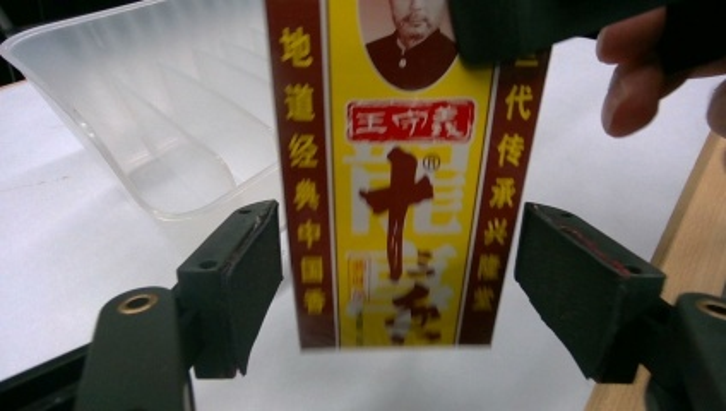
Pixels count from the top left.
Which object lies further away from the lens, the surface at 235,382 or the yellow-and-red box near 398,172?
surface at 235,382
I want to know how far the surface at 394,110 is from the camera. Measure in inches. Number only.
2.7
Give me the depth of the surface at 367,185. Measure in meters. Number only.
0.089
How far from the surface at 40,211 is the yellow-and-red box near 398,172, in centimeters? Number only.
25.7
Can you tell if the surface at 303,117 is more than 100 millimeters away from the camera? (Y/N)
N
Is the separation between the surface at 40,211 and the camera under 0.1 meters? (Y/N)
N
